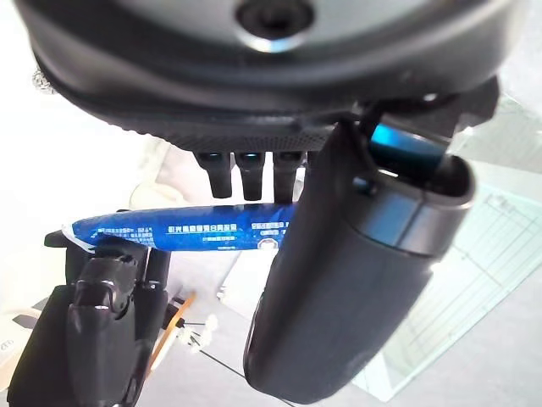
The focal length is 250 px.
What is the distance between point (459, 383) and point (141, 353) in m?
0.89

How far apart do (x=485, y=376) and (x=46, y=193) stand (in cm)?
114.8

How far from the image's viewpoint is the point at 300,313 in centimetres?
6.5

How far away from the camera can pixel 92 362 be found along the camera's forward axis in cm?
15.4

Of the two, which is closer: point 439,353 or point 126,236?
point 126,236

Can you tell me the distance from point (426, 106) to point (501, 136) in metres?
0.72

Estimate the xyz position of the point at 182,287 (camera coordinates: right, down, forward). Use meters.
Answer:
(-0.275, 0.224, 0.779)

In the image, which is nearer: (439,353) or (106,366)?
(106,366)

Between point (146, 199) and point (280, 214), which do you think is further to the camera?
point (146, 199)

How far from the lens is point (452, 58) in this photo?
0.133 ft

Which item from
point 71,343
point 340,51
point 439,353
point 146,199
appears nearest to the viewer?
point 340,51

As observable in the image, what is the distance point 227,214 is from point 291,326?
0.10 meters

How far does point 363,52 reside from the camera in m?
0.04

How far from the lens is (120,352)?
170 mm

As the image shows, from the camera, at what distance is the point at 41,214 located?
0.45m

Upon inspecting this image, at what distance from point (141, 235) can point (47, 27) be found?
5.60 inches

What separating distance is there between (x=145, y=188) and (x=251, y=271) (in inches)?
14.01

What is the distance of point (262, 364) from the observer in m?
0.08

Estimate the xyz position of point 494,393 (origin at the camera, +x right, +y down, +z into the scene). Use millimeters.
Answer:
(630, 509, 704)

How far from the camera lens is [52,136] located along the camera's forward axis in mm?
480

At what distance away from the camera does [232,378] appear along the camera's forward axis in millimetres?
860

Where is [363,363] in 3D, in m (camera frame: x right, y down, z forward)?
(0.025, 0.041, 0.070)

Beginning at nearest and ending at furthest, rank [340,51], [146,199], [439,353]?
[340,51], [146,199], [439,353]
